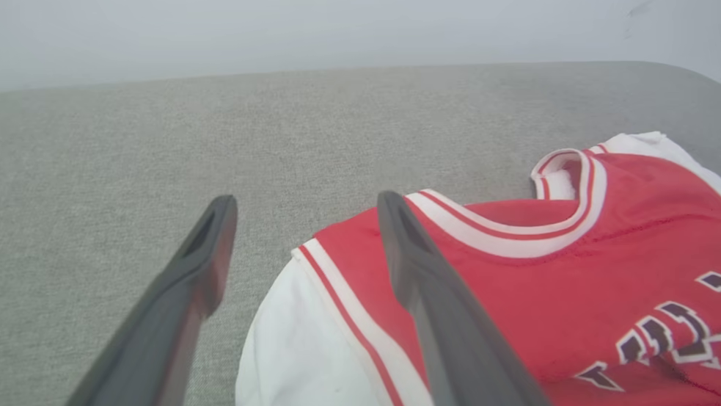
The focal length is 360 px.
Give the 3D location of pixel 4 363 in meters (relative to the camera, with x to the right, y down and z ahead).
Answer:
(-0.178, 0.082, 0.161)

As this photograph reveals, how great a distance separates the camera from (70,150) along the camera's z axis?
0.26 meters

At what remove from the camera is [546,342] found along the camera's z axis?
0.558 ft

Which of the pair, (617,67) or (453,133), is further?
(617,67)

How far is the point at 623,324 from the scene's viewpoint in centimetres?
17.6

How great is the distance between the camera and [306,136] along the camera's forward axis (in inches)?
11.96

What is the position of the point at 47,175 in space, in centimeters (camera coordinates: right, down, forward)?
(-23.5, -1.9, 24.2)

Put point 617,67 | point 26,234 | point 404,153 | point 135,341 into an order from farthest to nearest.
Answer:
point 617,67
point 404,153
point 26,234
point 135,341

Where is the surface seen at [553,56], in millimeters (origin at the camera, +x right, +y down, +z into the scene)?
(365, -278, 694)

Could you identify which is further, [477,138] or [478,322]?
[477,138]

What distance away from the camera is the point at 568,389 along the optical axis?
17.1 cm

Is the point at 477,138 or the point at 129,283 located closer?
the point at 129,283

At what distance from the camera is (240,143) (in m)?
0.29

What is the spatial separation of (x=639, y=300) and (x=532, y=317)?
0.175 feet

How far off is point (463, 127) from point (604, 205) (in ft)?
0.44

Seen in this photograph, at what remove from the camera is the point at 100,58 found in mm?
475

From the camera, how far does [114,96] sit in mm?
335

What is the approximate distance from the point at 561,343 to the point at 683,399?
7.0cm

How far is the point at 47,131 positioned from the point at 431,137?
340mm

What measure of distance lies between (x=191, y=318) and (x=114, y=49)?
57.3cm

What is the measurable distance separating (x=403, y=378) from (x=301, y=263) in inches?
3.20

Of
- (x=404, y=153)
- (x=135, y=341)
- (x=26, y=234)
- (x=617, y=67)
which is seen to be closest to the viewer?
(x=135, y=341)

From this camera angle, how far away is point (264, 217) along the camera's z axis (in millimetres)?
237
